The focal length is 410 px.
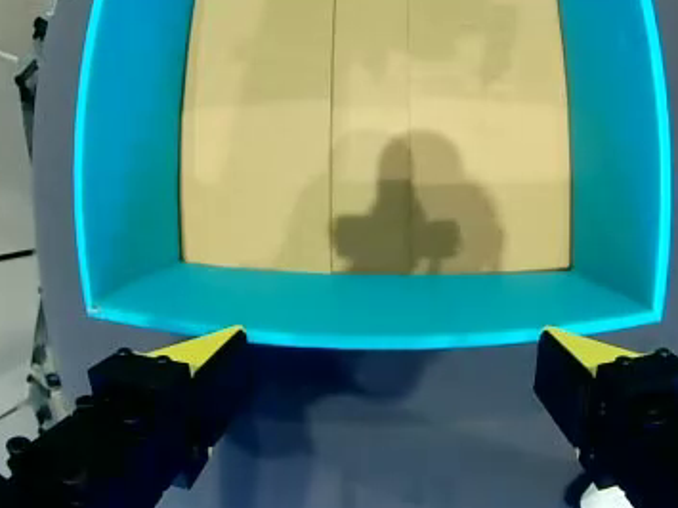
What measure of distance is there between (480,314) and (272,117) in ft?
0.773

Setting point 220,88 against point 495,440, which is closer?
point 220,88

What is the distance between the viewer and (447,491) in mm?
387

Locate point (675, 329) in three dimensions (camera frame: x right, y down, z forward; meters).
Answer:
(0.355, 0.103, 0.323)

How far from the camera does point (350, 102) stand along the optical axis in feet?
1.067

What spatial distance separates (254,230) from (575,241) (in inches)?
11.21

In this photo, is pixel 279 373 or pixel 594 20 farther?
pixel 279 373

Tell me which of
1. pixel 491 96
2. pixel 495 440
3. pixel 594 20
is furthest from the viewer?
pixel 495 440

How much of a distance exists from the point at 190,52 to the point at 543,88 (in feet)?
1.094

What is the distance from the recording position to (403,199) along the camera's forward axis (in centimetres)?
33.4

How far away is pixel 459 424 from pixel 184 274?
293 mm

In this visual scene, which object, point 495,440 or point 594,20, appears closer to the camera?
point 594,20

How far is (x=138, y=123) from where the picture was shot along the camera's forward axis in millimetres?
283

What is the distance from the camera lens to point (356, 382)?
0.373 m

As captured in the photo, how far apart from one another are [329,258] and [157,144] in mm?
180

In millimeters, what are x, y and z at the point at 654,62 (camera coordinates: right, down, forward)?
(186, -107, 165)

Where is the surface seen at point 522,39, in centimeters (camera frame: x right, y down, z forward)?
(16.1, -18.7, 29.3)

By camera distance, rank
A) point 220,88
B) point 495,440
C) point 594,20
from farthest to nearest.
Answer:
point 495,440 → point 220,88 → point 594,20

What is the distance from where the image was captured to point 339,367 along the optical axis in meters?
0.372

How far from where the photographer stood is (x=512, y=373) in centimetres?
35.2

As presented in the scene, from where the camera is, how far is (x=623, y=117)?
0.212 meters

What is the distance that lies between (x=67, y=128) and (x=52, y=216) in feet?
0.340

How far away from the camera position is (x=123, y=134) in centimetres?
26.5
